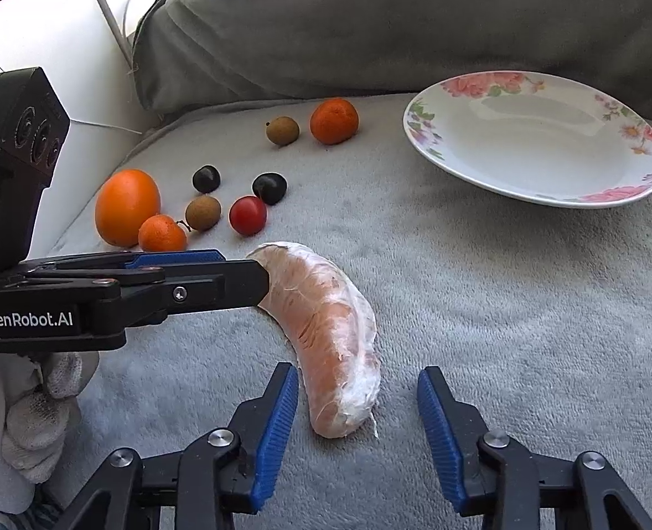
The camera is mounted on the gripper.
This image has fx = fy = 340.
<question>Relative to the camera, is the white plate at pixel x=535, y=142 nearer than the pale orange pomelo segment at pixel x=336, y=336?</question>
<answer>no</answer>
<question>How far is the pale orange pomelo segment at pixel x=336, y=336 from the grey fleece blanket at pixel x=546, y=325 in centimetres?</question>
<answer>8.8 cm</answer>
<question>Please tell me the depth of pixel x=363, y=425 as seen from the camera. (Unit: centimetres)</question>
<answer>11.7 cm</answer>
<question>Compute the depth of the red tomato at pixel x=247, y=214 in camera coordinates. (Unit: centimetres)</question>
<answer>21.2 cm</answer>
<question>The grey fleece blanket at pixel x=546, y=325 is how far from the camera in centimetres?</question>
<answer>11.9 cm</answer>
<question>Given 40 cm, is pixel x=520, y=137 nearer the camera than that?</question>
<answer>yes</answer>
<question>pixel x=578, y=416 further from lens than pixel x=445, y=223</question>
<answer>no</answer>
